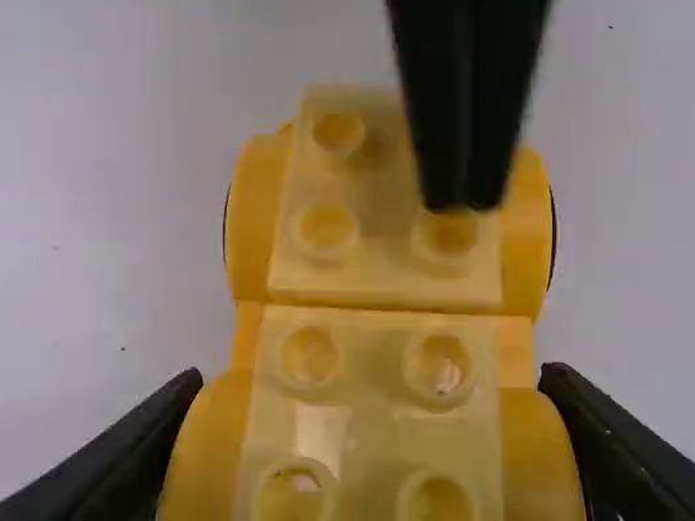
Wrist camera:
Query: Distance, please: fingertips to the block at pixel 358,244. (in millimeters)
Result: I'd put it at 35 millimeters.
